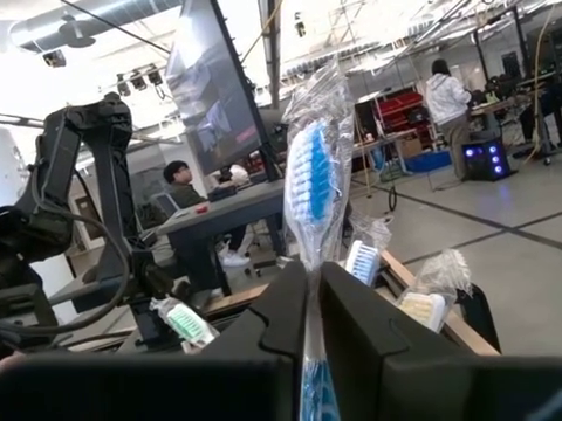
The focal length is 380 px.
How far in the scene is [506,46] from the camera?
461.8 cm

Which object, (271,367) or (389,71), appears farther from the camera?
(389,71)

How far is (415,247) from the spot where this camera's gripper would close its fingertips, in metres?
3.267

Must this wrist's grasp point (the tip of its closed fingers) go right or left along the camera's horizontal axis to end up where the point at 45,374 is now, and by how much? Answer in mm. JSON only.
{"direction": "left", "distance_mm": 31}

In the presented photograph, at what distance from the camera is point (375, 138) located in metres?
5.375

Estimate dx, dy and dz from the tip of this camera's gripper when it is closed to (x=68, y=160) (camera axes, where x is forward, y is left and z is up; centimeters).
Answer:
(39.2, 29.3, 8.5)

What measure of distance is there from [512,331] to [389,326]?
79.94 inches

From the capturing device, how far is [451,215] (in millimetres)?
3651

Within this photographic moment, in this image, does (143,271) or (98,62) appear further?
(98,62)

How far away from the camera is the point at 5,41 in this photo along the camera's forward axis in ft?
10.134

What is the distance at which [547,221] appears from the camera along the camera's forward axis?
2798mm

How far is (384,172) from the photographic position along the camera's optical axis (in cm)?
565.5

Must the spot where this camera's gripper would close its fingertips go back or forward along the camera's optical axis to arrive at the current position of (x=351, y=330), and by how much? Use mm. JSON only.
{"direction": "back", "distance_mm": 35}

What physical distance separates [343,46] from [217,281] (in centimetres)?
473.8

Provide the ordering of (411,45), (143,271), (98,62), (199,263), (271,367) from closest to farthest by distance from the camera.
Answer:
1. (271,367)
2. (143,271)
3. (199,263)
4. (98,62)
5. (411,45)

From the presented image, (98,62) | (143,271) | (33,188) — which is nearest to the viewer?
(33,188)

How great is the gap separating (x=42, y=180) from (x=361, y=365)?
0.496 meters

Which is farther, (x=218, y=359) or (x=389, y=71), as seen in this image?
(x=389, y=71)

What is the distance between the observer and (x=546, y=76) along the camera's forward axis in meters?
3.944

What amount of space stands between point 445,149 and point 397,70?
126.8 centimetres

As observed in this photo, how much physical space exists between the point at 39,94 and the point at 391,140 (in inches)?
171.40

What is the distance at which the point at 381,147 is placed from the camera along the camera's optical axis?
5.505 meters

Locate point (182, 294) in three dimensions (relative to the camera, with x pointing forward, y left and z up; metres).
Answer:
(0.716, 0.188, -0.159)

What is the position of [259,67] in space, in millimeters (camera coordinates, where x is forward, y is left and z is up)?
(4444, 255, 1681)

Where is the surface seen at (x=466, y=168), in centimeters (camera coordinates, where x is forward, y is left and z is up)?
(466.9, -227.7, 51.0)

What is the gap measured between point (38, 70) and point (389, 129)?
4.277m

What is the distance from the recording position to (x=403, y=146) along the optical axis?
5534 mm
